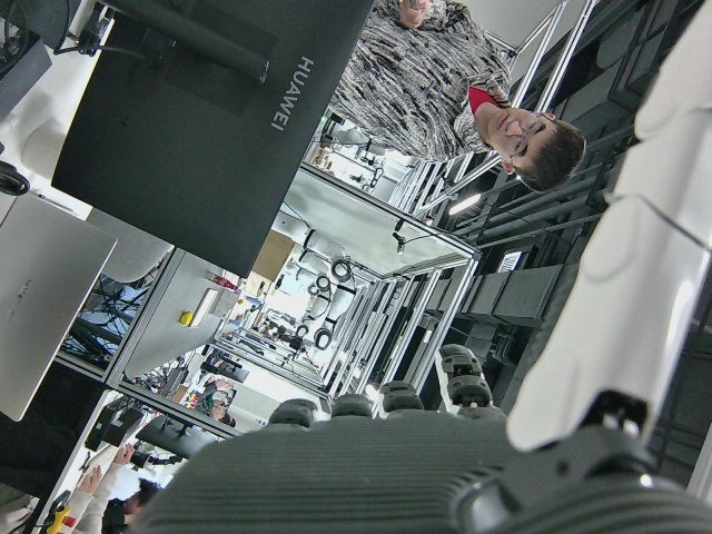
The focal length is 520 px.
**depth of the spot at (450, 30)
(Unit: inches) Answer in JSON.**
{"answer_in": 63.8}

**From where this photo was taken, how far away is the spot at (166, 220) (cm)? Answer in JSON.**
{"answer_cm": 73.5}

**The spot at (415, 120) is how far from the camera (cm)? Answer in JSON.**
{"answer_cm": 174.4}

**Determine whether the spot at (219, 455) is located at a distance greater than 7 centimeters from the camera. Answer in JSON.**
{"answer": true}

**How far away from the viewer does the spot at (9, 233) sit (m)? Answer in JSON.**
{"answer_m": 0.826}

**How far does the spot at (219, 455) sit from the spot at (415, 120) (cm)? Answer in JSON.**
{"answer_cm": 173.8}

